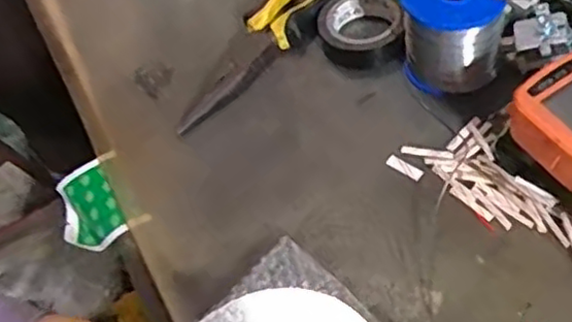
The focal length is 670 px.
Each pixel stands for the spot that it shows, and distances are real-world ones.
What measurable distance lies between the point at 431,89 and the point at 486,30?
57mm

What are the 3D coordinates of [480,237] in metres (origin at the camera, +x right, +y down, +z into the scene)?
(0.112, 0.044, 0.376)

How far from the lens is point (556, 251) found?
360mm

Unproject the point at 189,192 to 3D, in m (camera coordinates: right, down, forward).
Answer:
(-0.057, 0.019, 0.427)

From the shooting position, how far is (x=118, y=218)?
0.423 meters

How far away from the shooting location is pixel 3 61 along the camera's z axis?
1.006 meters

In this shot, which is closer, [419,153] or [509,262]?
[509,262]

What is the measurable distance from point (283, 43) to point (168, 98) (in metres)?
0.089

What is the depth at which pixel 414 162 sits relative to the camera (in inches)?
16.14

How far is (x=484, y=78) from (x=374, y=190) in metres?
0.111

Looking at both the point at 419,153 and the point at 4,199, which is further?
the point at 4,199

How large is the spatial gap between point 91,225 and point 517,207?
10.30 inches

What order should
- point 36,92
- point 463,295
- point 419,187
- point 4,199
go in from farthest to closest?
point 4,199 > point 36,92 > point 419,187 > point 463,295

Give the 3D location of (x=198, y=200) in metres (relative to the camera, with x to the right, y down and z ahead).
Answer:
(-0.051, 0.024, 0.423)

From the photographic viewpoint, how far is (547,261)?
35.9 cm

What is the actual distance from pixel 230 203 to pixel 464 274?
14.6 cm

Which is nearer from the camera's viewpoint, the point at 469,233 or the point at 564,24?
the point at 469,233

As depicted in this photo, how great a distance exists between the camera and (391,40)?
458mm

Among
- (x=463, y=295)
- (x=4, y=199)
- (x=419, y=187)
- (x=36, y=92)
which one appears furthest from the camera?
(x=4, y=199)

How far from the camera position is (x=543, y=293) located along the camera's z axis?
34.6 centimetres

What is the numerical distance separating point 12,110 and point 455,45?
92.3 centimetres

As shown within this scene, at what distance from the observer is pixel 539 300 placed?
34.4 cm

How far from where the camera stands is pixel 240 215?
0.411m
